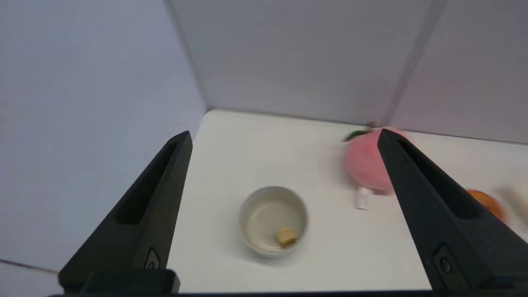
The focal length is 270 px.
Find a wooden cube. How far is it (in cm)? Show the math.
Pixel: (286, 235)
Edge pixels: (281, 227), (290, 245)
Size in the image = sqrt((290 - 281)^2 + (245 - 227)^2) = 20 px
Physical size: about 3.2 cm
Depth = focal length * physical size / size in the image = 270 * 3.2 / 20 = 43.2 cm
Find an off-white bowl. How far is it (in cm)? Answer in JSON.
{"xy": [251, 208], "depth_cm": 46.8}
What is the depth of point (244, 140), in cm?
59.2
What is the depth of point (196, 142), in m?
0.600
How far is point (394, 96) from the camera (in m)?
0.499
